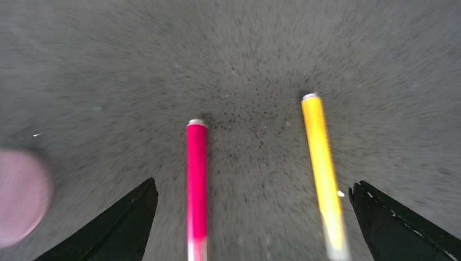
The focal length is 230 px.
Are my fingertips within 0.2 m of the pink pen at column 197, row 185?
Yes.
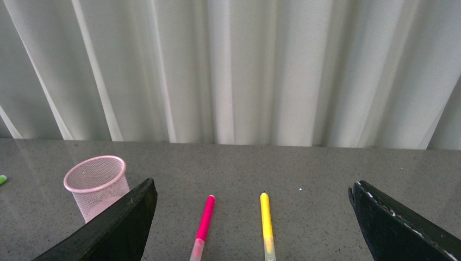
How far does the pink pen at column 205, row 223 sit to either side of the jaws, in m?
Left 0.053 m.
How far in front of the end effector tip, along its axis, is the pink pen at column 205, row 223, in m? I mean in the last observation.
Approximately 0.187 m.
